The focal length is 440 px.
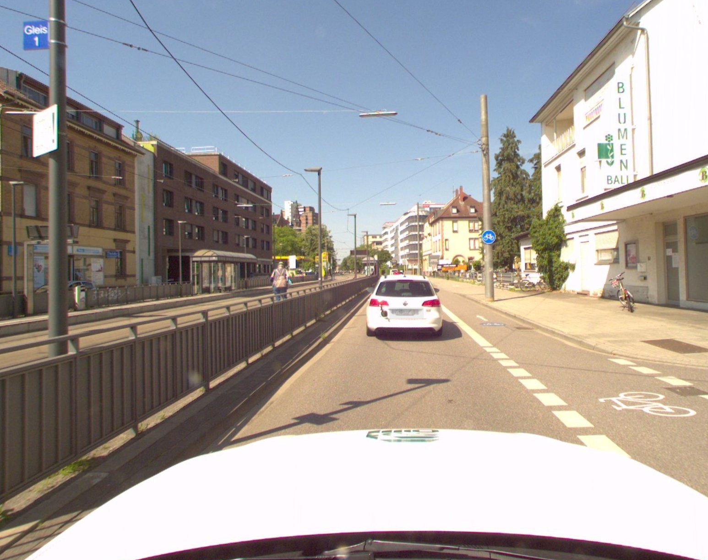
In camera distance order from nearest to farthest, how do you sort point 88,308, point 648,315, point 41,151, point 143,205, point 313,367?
point 41,151 → point 313,367 → point 648,315 → point 88,308 → point 143,205

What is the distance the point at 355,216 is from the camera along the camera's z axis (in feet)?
87.5

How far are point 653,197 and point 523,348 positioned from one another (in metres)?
5.57

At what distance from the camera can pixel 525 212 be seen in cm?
4338

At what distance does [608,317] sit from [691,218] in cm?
606

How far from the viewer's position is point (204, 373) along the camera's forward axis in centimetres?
544

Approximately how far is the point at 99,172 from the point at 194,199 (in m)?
16.3

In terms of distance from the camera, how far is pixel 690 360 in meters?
6.78

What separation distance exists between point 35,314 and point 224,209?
45.4 meters

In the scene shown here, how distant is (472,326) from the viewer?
1219cm

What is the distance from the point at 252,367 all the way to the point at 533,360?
4536 mm

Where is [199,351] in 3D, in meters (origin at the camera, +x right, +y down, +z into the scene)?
(-1.74, 0.80, 5.34)

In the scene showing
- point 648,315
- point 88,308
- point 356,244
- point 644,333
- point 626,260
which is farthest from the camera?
point 356,244

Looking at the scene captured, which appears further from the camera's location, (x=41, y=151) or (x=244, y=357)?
(x=244, y=357)

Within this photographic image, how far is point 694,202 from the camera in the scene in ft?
38.2

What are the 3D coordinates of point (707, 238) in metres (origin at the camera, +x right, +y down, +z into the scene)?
(9.93, -1.12, 11.47)

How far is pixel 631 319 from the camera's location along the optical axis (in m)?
11.1

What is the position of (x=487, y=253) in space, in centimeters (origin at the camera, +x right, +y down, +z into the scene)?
(1388, -268, 4421)

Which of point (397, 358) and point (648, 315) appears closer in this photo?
point (397, 358)

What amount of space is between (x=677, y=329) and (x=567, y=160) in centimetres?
1426

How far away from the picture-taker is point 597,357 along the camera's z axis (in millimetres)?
7241

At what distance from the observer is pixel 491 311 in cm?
1633
